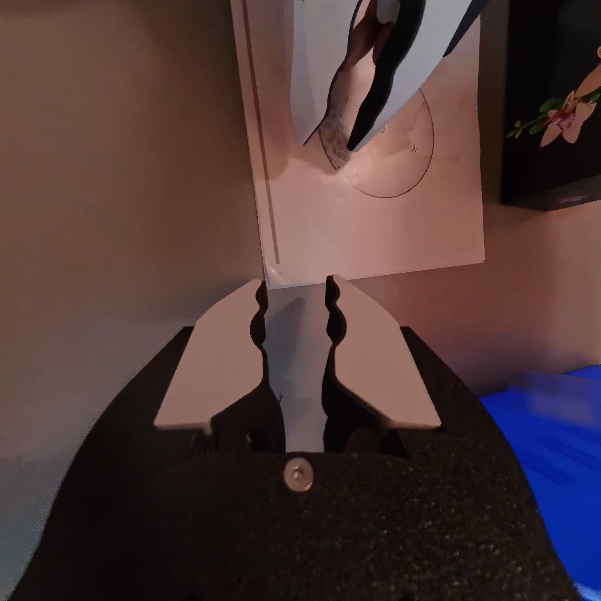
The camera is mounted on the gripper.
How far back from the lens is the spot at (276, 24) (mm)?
Close to 149mm.
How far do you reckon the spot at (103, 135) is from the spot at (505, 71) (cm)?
Approximately 28.7cm.
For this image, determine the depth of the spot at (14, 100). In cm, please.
11.7cm, roughly.
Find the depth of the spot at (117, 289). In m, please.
It's about 0.132m away.
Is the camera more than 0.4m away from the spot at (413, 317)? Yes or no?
no
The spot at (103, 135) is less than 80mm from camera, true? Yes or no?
no
